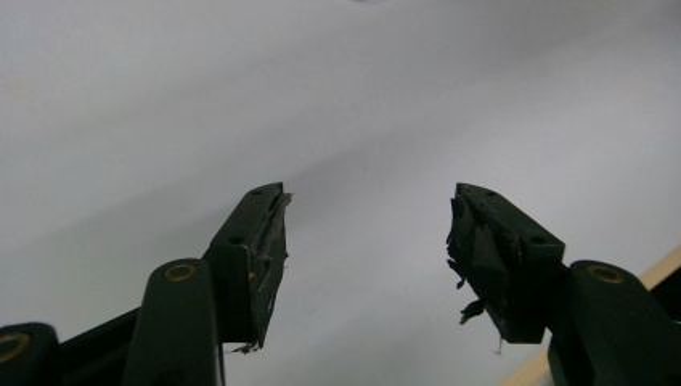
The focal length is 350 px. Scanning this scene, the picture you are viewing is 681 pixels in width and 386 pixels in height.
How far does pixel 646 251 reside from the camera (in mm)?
238

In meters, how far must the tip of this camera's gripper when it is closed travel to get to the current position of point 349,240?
0.080

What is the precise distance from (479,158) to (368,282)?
10.4 cm

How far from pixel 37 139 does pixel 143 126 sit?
0.153ft

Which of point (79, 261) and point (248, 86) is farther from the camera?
point (248, 86)

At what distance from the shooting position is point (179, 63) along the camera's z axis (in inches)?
7.22

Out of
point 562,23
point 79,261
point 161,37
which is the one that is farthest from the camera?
point 562,23

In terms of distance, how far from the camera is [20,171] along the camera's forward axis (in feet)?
0.530

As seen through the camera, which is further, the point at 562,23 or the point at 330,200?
the point at 562,23

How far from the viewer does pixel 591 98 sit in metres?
0.246

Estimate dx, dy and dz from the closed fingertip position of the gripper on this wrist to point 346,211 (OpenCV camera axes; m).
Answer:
(-0.007, 0.003, 0.080)

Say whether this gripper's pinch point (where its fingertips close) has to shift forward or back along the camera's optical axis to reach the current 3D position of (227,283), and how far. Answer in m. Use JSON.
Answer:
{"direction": "back", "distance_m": 0.041}

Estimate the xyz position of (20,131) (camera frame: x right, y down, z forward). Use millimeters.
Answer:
(-152, -29, 164)

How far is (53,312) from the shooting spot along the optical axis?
15.6 centimetres

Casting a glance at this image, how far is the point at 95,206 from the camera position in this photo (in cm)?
16.6

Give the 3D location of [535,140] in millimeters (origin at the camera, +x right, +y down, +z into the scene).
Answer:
(129, -35, 230)

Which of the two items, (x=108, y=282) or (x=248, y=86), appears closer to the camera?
(x=108, y=282)

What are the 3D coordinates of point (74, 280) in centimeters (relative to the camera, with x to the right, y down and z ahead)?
(-12.3, 4.0, 15.9)

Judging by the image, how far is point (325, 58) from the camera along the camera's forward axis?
203 mm

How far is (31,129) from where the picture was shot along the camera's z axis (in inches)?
6.49

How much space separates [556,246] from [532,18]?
238 mm

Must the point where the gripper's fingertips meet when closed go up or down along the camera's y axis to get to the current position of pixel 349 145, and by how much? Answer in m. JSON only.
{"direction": "up", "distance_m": 0.035}

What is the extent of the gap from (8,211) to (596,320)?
219mm

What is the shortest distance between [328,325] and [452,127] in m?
0.138

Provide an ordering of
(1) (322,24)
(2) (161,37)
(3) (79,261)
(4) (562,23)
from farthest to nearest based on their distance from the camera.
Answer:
(4) (562,23) > (1) (322,24) > (2) (161,37) > (3) (79,261)

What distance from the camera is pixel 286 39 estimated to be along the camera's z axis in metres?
0.199
